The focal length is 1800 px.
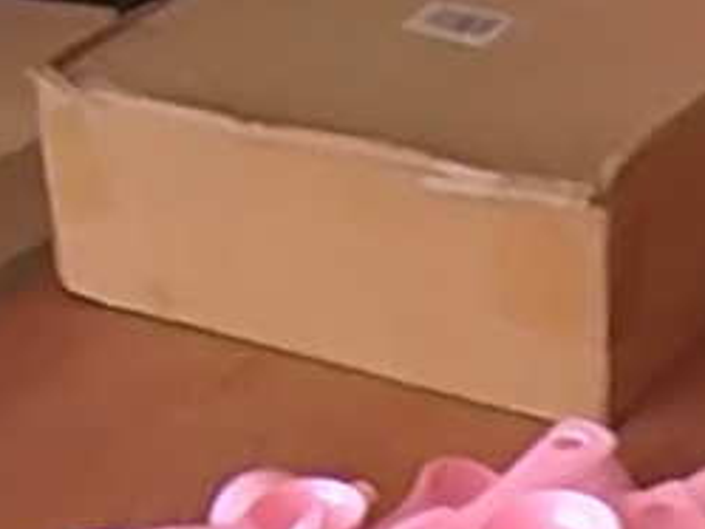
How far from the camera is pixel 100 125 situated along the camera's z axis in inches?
29.36

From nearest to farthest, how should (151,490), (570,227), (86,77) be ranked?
(570,227) → (151,490) → (86,77)

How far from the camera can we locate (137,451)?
0.706 metres

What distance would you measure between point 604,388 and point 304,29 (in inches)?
9.18

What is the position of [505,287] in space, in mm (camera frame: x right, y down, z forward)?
(55, 8, 665)

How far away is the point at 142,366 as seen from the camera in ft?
2.400

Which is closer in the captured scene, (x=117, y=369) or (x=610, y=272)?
(x=610, y=272)

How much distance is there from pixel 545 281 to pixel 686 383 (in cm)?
7.8

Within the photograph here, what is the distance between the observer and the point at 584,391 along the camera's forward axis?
2.186 ft

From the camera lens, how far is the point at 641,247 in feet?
2.147

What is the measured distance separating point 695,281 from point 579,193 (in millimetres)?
108

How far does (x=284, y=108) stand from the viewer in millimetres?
745

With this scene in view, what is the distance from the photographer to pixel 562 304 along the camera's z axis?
652mm

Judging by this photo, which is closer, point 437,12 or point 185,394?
point 185,394

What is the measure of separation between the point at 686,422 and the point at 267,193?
18.1 centimetres

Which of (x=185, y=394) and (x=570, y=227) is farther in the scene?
(x=185, y=394)

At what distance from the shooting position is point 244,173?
27.79 inches

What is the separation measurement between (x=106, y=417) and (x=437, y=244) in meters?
0.150

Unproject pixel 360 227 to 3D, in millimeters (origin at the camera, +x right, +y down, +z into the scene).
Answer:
(3, -14, 698)

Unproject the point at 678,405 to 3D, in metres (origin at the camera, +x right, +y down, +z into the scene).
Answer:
(0.119, 0.052, 0.675)

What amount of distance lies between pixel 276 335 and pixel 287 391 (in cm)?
2.7

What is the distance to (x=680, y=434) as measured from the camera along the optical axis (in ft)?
2.156

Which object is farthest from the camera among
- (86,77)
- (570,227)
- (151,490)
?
(86,77)
